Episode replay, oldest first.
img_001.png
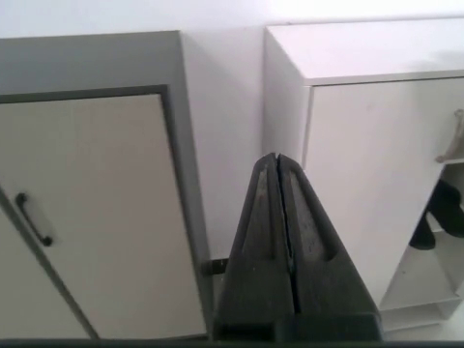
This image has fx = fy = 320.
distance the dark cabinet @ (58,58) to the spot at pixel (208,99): 287 mm
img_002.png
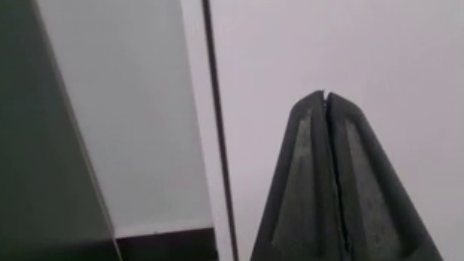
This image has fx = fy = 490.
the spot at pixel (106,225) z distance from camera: 678 mm
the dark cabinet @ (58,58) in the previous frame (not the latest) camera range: 470 mm
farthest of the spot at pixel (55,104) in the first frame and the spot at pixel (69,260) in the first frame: the spot at pixel (69,260) in the first frame
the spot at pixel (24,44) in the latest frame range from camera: 470 mm
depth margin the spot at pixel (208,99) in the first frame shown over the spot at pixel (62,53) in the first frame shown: 191 mm
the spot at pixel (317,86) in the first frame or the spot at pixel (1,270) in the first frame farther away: the spot at pixel (1,270) in the first frame
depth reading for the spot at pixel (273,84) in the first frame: 563 mm
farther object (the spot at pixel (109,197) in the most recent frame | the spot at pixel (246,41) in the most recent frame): the spot at pixel (109,197) in the most recent frame
